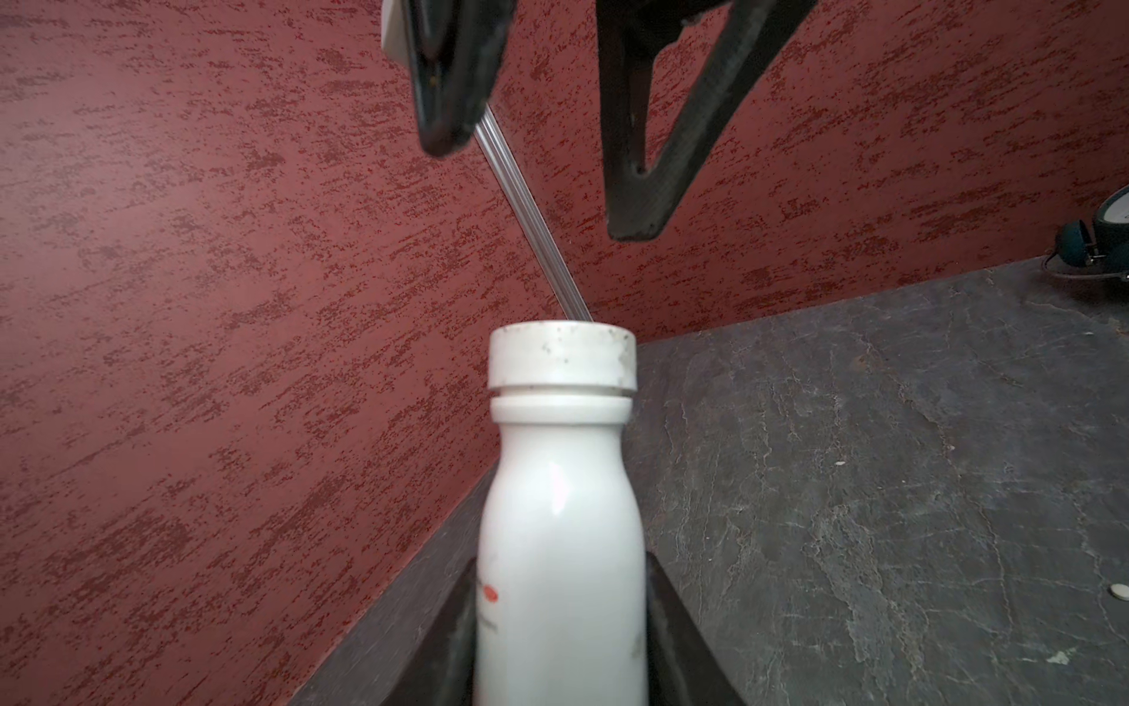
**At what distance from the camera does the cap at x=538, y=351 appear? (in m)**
It's roughly 0.074 m from the lens.

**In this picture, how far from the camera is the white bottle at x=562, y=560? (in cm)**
The camera is 6.7 cm from the white bottle at x=562, y=560.

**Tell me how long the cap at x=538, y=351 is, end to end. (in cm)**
About 2.9 cm, I think.

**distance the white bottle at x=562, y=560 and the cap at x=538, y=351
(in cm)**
I'd say 3.4 cm.

